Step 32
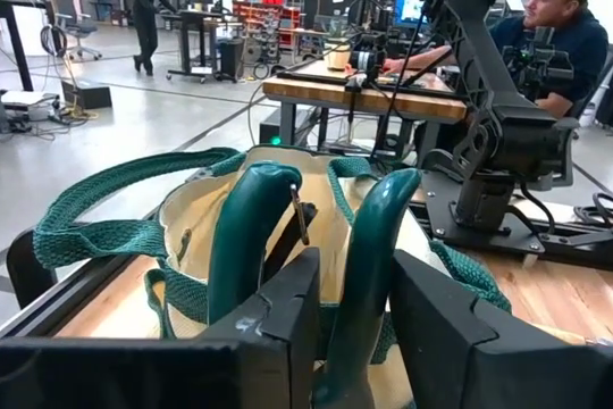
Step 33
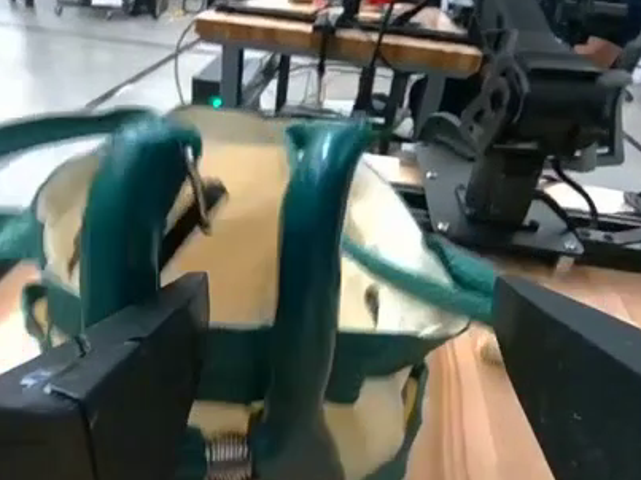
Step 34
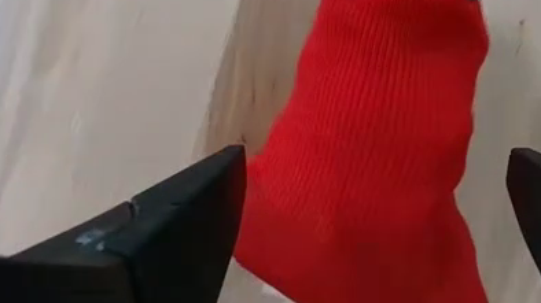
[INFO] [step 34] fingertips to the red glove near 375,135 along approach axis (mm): 22
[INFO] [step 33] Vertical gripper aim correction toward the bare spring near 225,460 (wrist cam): down
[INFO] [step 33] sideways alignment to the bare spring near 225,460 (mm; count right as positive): -30
